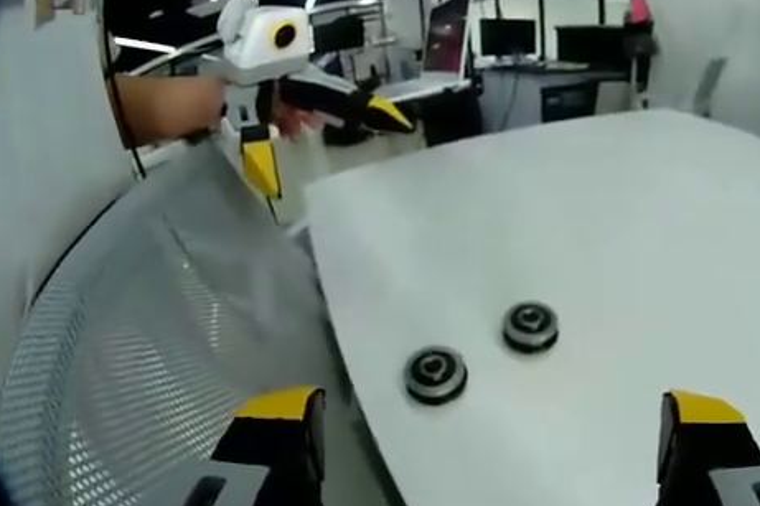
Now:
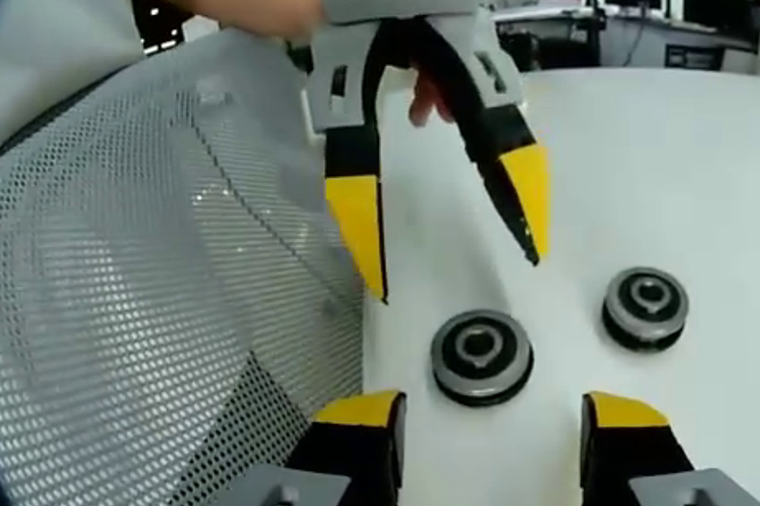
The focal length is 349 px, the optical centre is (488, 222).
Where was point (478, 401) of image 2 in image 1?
[438, 400]
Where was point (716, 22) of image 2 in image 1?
[589, 57]
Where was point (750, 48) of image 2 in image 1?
[623, 77]
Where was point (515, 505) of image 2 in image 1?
[481, 455]
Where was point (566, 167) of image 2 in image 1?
[461, 237]
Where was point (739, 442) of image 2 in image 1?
[614, 394]
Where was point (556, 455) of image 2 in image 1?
[496, 421]
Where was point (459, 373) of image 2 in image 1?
[423, 383]
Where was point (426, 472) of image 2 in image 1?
[421, 450]
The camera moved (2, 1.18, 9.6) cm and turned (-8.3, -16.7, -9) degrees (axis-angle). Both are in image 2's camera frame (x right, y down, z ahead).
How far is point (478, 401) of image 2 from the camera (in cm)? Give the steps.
In image 1: (438, 400)
Lens distortion: too large to triangulate
Estimated depth ~ 12.7 cm
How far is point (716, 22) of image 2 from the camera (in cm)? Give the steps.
In image 1: (589, 57)
Lens distortion: too large to triangulate
Estimated depth ~ 210.2 cm
